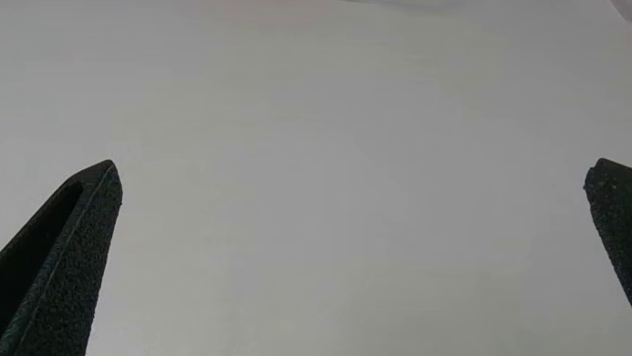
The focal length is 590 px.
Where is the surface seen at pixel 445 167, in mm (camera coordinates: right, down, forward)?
(71, -6, 324)

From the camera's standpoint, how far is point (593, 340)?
24.7 cm

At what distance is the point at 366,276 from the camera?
0.881 feet

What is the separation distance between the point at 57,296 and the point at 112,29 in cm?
37.2

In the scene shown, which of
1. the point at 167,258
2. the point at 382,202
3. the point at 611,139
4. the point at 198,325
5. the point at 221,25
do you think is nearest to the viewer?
the point at 198,325

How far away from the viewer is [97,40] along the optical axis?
41.0 cm

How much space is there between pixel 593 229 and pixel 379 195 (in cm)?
10.8

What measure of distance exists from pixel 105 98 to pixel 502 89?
0.820 ft

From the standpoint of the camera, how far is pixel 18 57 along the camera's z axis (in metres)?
0.394

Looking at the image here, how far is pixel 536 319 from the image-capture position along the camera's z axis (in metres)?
0.255

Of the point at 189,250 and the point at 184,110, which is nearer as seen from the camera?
the point at 189,250

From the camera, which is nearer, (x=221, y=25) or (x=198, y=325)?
(x=198, y=325)

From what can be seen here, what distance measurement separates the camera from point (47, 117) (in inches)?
13.68

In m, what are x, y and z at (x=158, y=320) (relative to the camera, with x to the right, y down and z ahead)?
(-0.067, 0.061, 0.248)

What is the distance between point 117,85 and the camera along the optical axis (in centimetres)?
37.3

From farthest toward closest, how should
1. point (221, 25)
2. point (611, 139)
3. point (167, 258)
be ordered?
point (221, 25) > point (611, 139) > point (167, 258)

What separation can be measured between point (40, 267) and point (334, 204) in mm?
220

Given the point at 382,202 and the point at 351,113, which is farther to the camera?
the point at 351,113

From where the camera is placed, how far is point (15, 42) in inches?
15.96

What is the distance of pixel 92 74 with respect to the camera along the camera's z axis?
0.380 meters

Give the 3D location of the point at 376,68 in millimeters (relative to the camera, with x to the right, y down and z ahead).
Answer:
(40, -72, 394)

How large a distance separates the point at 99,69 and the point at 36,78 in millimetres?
39
